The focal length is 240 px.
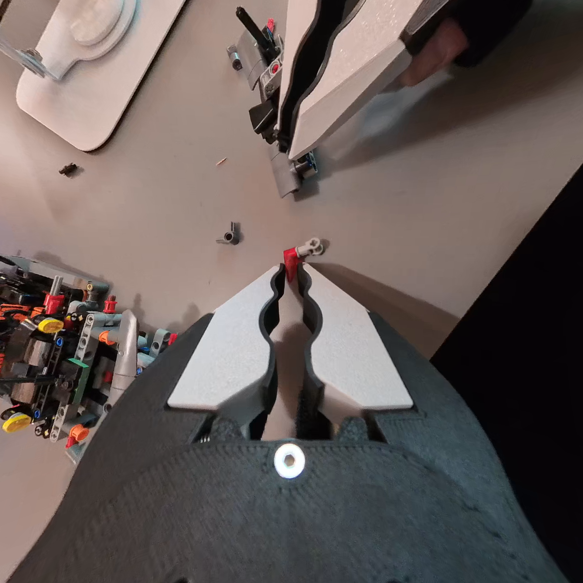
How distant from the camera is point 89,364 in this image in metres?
0.167

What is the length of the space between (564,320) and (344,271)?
103mm

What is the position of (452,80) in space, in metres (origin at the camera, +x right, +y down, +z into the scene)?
(0.091, -0.120, 0.139)

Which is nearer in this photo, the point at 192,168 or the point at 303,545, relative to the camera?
the point at 303,545

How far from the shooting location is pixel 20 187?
0.248 m

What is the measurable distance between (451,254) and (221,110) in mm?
189

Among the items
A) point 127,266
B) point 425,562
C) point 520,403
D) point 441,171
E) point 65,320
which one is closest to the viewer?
point 425,562

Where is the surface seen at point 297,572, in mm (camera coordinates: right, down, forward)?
(1, 42, 37)

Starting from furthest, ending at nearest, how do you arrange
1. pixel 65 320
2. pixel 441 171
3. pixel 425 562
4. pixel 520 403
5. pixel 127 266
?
pixel 127 266 > pixel 65 320 > pixel 441 171 > pixel 520 403 > pixel 425 562

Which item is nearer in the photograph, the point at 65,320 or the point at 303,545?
the point at 303,545

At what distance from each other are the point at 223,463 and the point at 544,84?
0.706 feet

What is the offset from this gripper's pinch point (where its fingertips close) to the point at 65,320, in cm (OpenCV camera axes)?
(-15.7, 3.6, 1.8)

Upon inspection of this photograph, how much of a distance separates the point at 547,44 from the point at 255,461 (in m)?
0.229

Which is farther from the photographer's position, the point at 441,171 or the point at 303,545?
the point at 441,171

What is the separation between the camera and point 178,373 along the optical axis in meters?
0.072

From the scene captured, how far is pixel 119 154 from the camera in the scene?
0.696ft

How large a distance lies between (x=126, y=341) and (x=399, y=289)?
0.521 ft

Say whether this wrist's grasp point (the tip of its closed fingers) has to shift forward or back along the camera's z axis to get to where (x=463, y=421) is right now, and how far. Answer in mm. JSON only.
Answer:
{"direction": "back", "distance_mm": 92}

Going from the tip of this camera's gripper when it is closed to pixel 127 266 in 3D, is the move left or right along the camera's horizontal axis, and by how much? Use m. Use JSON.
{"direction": "left", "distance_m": 0.132}

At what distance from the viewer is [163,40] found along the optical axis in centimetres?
21.1

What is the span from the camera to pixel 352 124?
15.4 centimetres

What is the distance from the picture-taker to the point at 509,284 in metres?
0.122

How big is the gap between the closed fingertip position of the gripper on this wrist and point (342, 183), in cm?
6.1

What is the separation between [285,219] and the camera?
0.161 meters

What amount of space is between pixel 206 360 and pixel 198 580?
46mm

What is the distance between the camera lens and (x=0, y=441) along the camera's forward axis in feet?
0.714

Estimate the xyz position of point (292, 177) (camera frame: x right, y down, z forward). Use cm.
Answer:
(0.1, -6.7, 14.4)
